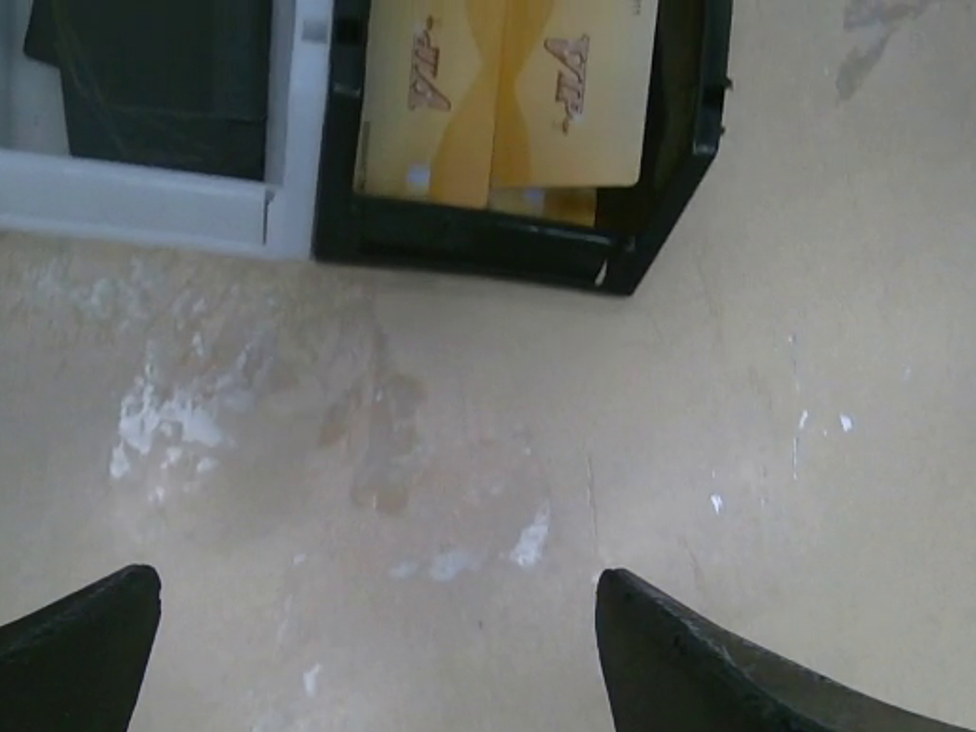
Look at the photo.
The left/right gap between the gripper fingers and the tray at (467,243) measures 2.6 cm right.
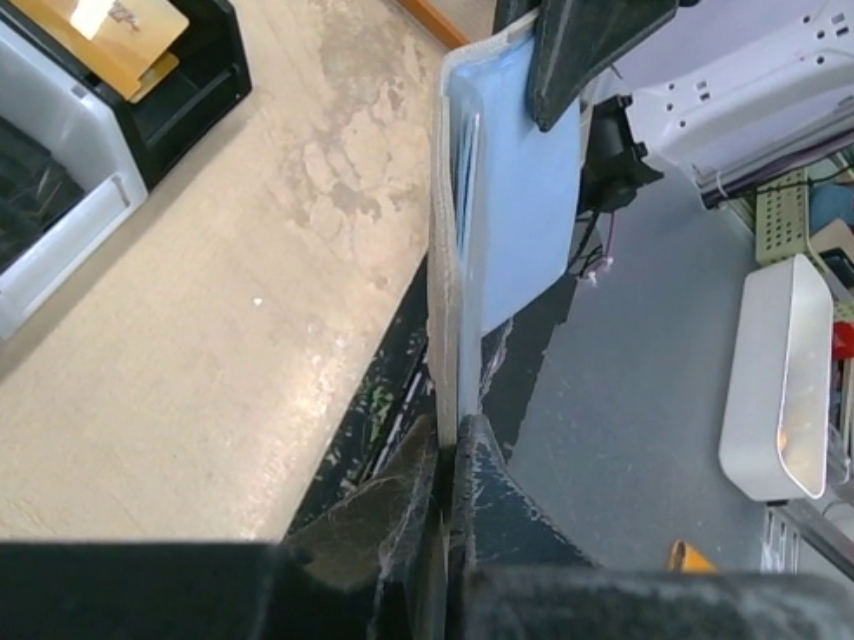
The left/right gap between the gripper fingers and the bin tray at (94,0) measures 24.0 cm left.
